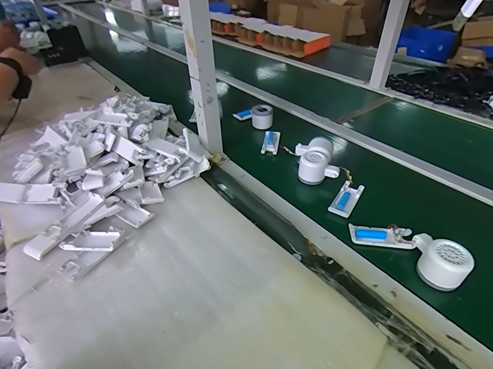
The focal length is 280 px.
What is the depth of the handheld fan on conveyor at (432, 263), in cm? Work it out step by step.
Endpoints: (349, 223), (460, 286)
Actual size ≈ 20.7 cm
Size in pixels = √((460 - 349)² + (286 - 223)²) = 128 px
Depth = focal length × actual size / size in pixels = 280 × 20.7 / 128 = 45.3 cm
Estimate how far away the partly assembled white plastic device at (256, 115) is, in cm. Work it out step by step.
Endpoints: (232, 115), (273, 115)
Actual size ≈ 11.9 cm
Size in pixels = 273 - 232 = 41 px
Depth = focal length × actual size / size in pixels = 280 × 11.9 / 41 = 81.3 cm
